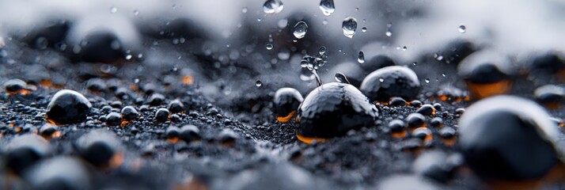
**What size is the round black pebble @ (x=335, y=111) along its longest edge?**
0.7 in.

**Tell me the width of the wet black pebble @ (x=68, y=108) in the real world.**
0.4 in.

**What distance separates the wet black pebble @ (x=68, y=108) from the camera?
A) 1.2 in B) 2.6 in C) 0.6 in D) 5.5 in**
D

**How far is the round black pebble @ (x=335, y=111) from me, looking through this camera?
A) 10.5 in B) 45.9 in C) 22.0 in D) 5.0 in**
D

